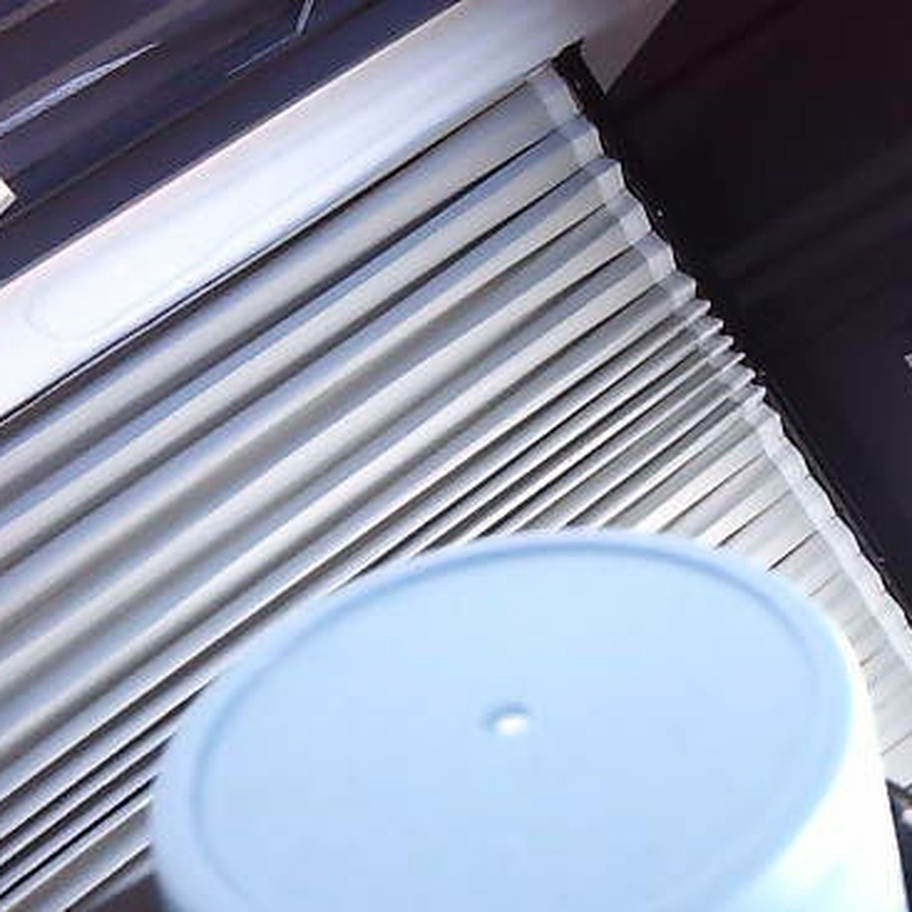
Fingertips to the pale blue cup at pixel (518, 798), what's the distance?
0.045 m

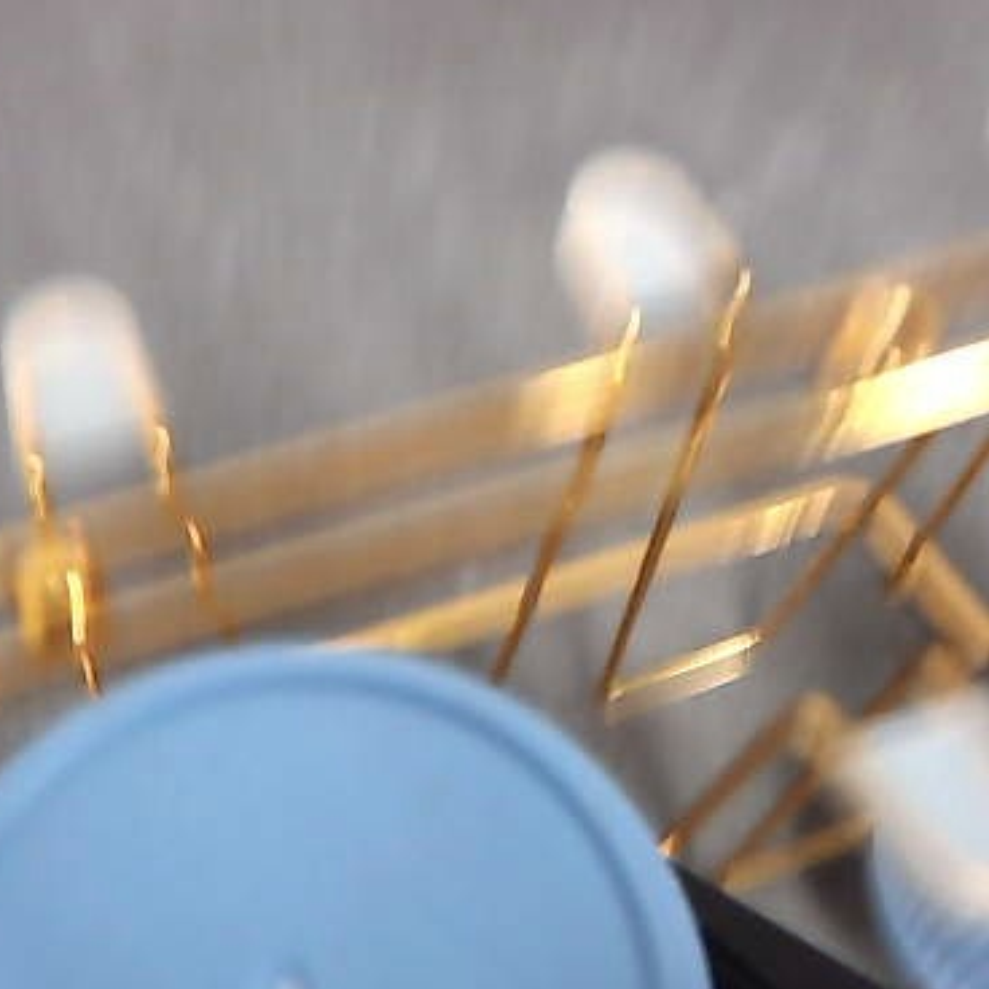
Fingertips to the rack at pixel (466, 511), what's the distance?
0.222 m

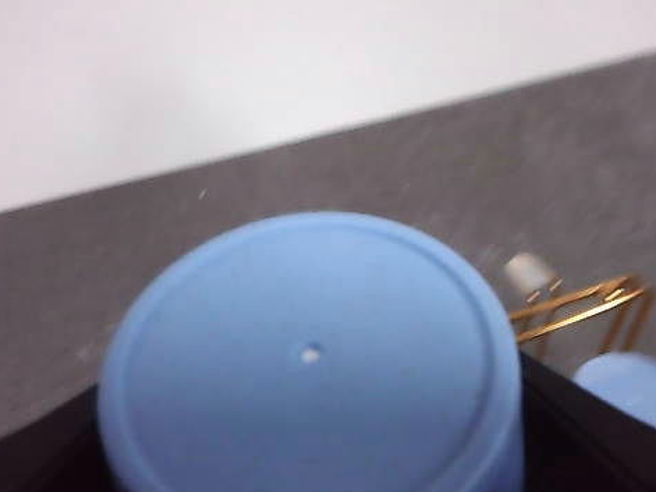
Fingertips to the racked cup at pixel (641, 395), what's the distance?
0.244 m

